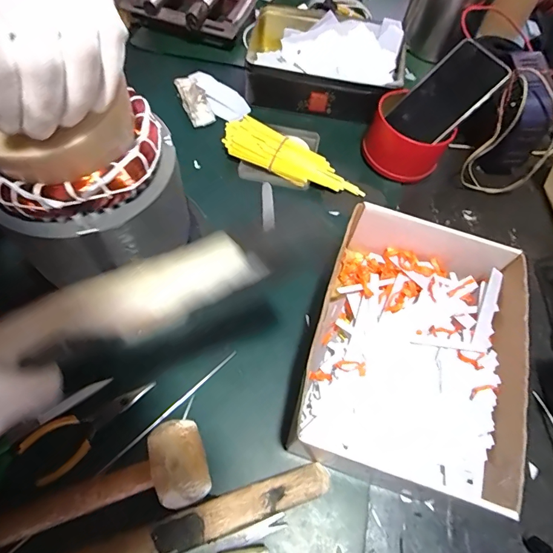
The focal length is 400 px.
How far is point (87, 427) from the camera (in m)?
0.355
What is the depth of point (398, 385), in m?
0.348
